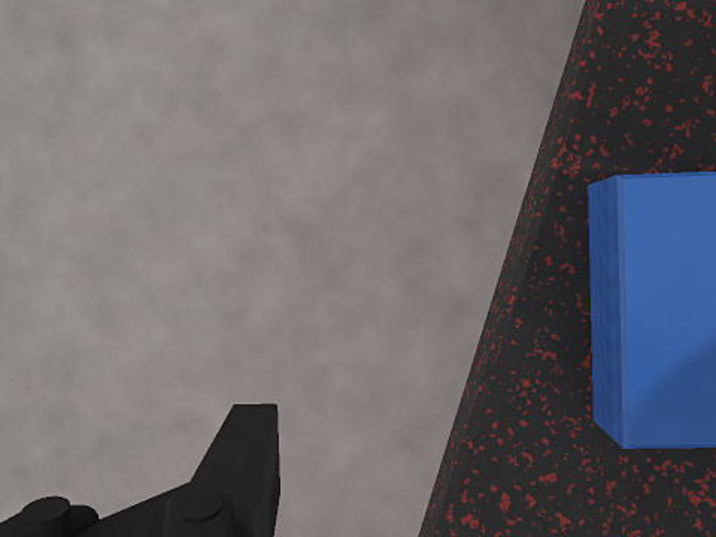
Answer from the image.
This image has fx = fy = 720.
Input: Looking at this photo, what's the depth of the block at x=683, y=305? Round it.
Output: 0.14m
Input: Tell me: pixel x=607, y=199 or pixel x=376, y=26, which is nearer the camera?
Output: pixel x=607, y=199
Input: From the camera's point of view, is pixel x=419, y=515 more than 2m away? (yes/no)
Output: no
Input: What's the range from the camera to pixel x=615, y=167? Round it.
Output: 0.17m
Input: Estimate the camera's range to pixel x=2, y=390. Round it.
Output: 0.90m
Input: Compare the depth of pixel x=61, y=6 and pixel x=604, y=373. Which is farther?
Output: pixel x=61, y=6
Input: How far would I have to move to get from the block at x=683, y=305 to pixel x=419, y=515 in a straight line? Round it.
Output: 0.78m
